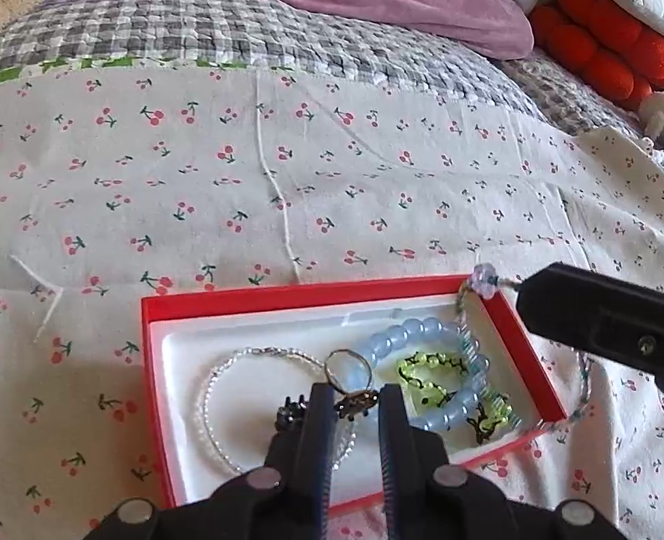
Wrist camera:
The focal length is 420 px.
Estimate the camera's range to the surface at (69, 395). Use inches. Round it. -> around 6 inches
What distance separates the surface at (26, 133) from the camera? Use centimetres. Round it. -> around 23 centimetres
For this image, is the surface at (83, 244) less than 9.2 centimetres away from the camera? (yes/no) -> no
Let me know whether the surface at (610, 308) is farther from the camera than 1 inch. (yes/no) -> yes
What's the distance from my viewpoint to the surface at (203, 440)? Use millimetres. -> around 141 millimetres
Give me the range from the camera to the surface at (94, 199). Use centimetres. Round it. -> around 21 centimetres
